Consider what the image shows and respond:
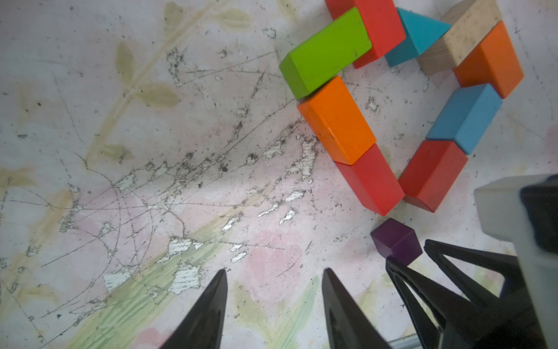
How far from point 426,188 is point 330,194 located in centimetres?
8.7

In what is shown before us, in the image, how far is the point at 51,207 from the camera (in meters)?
0.140

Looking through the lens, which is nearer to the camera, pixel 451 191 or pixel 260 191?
pixel 260 191

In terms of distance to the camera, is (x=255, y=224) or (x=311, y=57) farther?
(x=255, y=224)

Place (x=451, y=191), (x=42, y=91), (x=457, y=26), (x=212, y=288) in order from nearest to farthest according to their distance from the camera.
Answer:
(x=212, y=288)
(x=42, y=91)
(x=457, y=26)
(x=451, y=191)

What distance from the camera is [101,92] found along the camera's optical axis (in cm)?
13.7

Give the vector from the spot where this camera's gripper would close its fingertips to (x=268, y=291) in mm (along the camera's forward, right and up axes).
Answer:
(97, -7, -61)

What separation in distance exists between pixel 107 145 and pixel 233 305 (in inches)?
6.52

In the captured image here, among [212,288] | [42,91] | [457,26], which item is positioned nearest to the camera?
[212,288]

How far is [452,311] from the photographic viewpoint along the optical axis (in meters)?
0.125

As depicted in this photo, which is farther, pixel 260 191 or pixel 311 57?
pixel 260 191

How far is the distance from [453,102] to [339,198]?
15.1 centimetres

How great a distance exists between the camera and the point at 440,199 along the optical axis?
0.620 ft

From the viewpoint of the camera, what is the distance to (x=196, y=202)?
0.536ft

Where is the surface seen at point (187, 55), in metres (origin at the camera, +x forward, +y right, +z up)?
(0.145, -0.065, 0.080)

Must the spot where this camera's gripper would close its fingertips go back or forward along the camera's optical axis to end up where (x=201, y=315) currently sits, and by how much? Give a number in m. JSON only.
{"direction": "back", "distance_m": 0.028}

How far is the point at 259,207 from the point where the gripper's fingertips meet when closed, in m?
0.085

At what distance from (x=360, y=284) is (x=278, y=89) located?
0.212 meters

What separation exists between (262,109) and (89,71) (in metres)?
0.121

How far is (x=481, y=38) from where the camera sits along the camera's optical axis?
0.169m

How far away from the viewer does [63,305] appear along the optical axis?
152mm

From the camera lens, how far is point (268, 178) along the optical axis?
175 millimetres

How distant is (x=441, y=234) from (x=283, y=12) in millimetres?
284

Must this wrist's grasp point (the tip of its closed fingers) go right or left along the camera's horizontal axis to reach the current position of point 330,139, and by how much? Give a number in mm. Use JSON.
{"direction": "right", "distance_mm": 44}

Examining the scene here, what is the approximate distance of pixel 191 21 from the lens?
5.61 inches

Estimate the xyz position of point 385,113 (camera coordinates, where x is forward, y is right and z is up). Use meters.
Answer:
(0.193, 0.108, 0.053)

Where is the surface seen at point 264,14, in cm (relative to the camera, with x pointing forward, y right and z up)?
(15.3, -0.9, 11.4)
